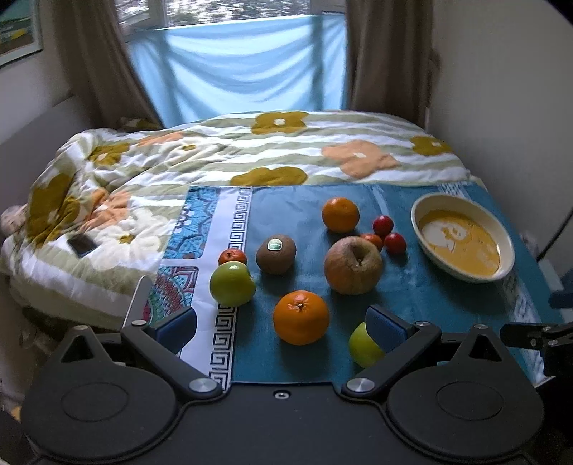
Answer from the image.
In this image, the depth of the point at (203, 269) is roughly 0.37 m.
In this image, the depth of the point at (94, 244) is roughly 0.70 m.
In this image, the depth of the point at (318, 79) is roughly 1.41 m.
